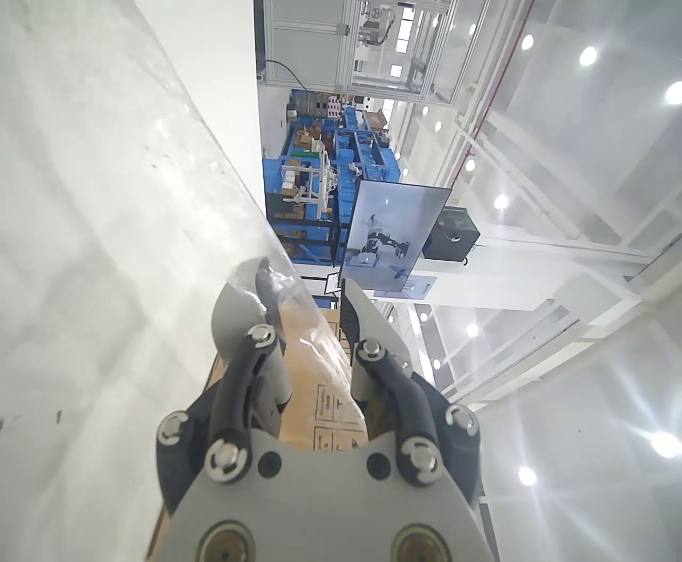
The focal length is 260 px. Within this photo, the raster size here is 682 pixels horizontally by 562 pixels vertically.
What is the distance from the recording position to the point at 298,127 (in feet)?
14.92

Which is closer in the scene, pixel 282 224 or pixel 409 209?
pixel 409 209

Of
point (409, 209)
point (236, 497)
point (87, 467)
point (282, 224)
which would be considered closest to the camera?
point (236, 497)

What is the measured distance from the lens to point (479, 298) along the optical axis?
3781 millimetres

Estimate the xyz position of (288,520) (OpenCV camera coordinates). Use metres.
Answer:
(-0.008, 0.048, 0.049)

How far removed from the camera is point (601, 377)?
3.53 m

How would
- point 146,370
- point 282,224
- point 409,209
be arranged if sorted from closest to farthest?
1. point 146,370
2. point 409,209
3. point 282,224

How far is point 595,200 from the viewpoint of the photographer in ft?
11.52

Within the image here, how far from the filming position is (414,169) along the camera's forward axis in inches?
248.92

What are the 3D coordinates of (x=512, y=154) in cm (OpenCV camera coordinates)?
(348.1, -245.2, 458.0)

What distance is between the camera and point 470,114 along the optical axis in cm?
504.0

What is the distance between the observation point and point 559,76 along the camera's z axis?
351.8cm

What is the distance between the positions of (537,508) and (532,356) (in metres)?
2.58

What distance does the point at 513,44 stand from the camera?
3.67 meters

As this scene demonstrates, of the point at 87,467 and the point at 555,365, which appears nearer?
the point at 87,467

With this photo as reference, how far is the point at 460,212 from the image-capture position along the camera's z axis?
136.36 inches

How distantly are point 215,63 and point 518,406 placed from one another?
6369mm

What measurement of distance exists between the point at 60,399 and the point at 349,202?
3.51 meters

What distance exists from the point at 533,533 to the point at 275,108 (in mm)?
7828

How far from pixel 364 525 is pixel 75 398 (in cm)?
11.6

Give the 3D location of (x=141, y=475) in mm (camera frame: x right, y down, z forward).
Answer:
(-106, 109, 137)

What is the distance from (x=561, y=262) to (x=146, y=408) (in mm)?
4905

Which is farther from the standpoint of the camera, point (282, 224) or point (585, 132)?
point (585, 132)
